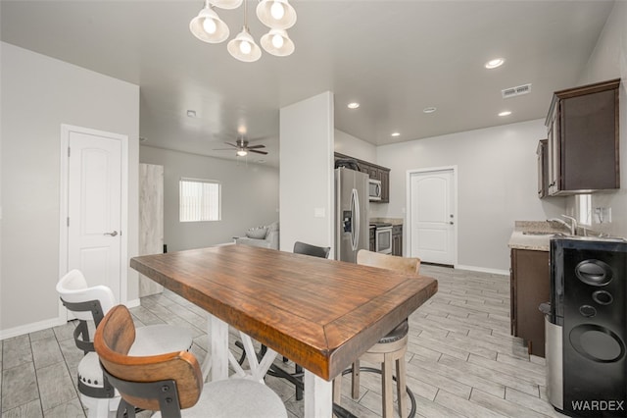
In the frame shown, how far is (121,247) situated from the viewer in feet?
10.4

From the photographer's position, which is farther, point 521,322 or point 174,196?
point 174,196

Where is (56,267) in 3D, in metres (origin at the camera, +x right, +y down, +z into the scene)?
(-2.73, 0.62, 2.76)

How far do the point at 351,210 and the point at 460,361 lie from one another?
2194mm

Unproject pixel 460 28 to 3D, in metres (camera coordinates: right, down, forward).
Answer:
(1.30, -1.59, 2.29)

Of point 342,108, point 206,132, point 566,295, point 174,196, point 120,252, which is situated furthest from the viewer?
point 174,196

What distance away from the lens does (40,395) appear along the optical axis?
171cm

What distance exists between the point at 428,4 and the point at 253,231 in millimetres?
4440

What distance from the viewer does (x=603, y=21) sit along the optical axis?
85.6 inches

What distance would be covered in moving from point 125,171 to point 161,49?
4.96 ft

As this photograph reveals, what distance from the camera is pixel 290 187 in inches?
156

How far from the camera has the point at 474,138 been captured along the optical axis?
5.18m

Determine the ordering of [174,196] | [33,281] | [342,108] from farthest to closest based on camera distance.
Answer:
[174,196], [342,108], [33,281]

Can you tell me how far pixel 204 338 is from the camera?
2.46m

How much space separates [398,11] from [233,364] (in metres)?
2.83

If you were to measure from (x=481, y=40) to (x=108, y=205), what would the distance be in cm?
437

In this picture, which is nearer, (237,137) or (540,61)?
(540,61)

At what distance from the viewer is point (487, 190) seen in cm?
504

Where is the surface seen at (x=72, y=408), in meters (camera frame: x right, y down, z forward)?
(-1.49, 1.23, 1.60)

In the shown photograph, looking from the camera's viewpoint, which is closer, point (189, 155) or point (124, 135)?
point (124, 135)

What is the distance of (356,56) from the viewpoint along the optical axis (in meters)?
2.73

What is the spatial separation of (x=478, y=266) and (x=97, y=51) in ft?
21.5

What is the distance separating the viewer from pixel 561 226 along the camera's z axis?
165 inches
